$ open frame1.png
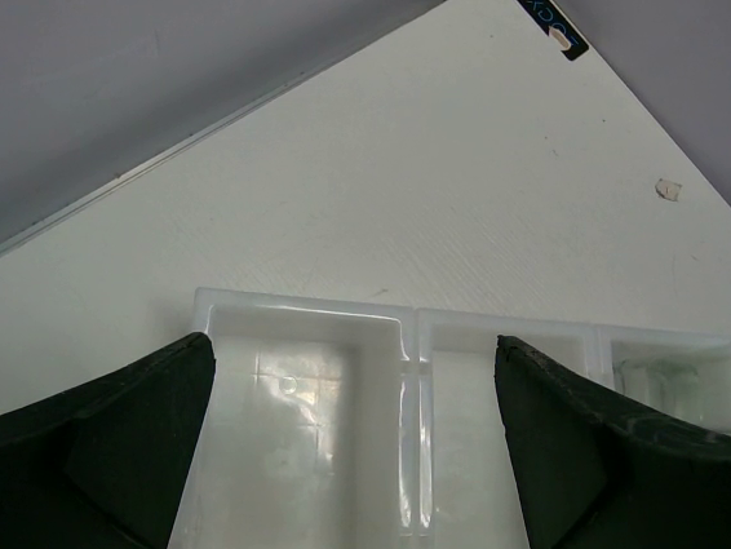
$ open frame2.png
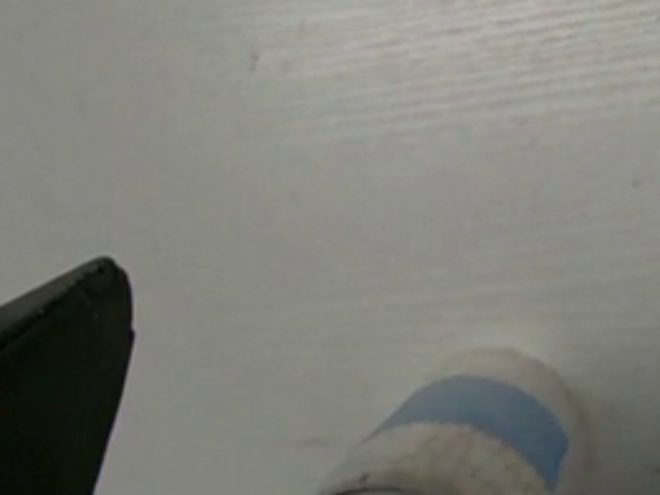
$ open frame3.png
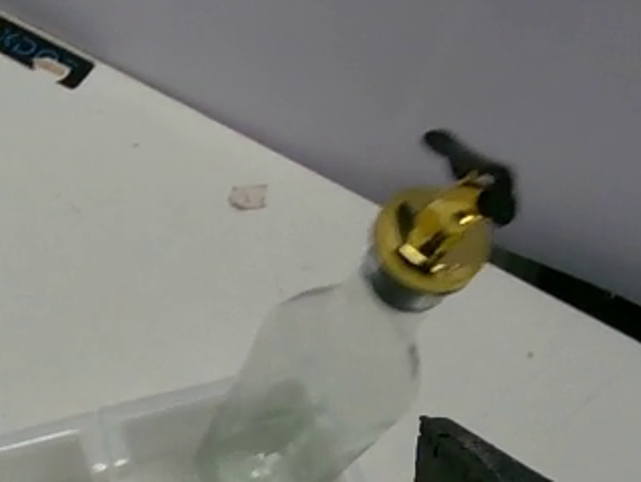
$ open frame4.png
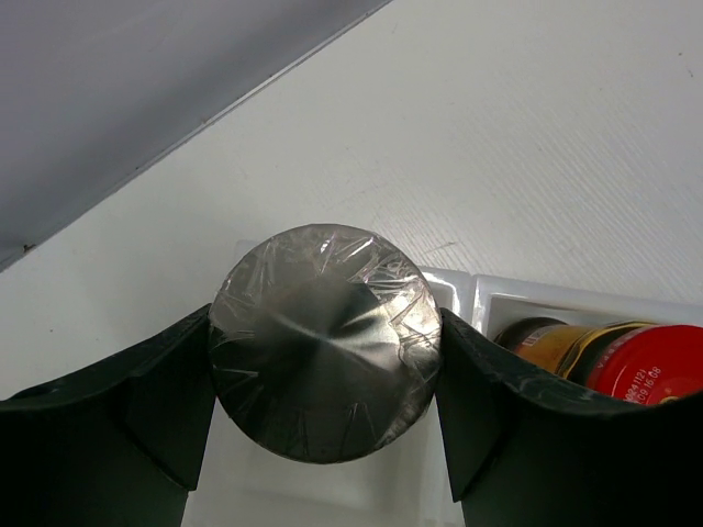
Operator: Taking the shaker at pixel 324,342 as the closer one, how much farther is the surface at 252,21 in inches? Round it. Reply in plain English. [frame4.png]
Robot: Measured from the camera, the surface at 252,21 sits behind the shaker at pixel 324,342 by 7 inches.
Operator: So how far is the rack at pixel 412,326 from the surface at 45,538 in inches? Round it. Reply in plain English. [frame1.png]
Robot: Straight-line distance, the rack at pixel 412,326 to the surface at 45,538: 9 inches.
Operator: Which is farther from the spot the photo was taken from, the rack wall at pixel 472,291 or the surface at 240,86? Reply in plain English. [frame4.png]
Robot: Of the two, the rack wall at pixel 472,291 and the surface at 240,86, the farther is the surface at 240,86.
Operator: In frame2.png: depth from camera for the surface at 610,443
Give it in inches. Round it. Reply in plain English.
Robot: The surface at 610,443 appears at a camera distance of 12 inches.
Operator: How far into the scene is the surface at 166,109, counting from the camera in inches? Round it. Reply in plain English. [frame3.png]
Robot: The surface at 166,109 lies at roughly 24 inches from the camera.
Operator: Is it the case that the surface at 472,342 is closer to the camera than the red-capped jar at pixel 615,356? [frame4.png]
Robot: Yes.
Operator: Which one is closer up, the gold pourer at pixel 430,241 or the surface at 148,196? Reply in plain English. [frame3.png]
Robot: Of the surface at 148,196 and the gold pourer at pixel 430,241, the one nearer the lens is the gold pourer at pixel 430,241.
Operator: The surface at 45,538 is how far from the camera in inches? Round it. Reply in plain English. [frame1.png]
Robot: The distance between the lens and the surface at 45,538 is 3 inches.
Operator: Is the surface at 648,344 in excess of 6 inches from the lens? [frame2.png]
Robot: Yes.
